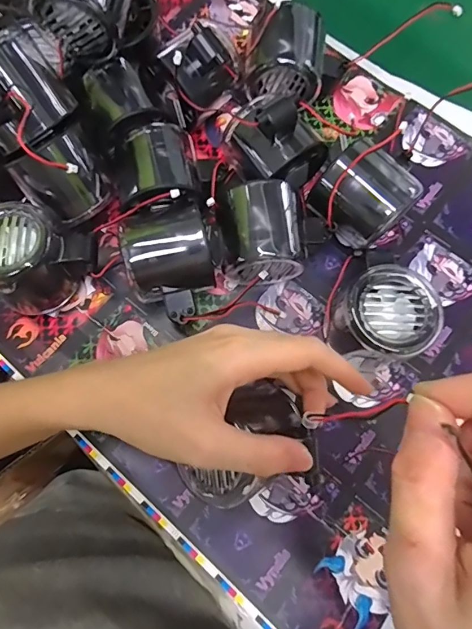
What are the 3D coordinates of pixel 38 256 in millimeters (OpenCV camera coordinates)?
(-120, -35, 256)

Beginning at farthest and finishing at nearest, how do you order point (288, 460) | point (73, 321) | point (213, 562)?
point (73, 321) → point (213, 562) → point (288, 460)

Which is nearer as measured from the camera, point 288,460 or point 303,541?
point 288,460

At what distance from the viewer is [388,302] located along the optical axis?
264 mm

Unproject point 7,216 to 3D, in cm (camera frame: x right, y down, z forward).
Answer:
(-14.3, -6.1, 26.1)

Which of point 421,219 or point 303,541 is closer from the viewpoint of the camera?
point 303,541

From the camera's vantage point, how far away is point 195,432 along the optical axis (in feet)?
0.637

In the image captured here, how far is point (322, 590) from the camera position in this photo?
0.854 ft

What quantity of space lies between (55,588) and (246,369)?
189 mm

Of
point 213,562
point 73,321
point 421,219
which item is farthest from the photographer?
point 421,219

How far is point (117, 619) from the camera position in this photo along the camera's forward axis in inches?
11.08

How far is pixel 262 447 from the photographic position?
20.0cm

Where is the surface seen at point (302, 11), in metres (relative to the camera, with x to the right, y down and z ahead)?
(0.049, -0.225, 0.319)

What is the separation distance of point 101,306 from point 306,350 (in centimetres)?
16.3

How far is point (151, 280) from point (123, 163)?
94 mm

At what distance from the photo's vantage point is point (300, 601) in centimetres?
25.8

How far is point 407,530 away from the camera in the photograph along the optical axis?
0.454 feet

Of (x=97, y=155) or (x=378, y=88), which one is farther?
(x=378, y=88)

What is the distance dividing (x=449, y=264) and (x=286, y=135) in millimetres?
152

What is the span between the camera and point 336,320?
0.287 meters

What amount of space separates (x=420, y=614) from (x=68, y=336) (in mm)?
247

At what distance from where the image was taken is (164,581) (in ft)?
1.140

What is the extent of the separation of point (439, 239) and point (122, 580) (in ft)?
1.115
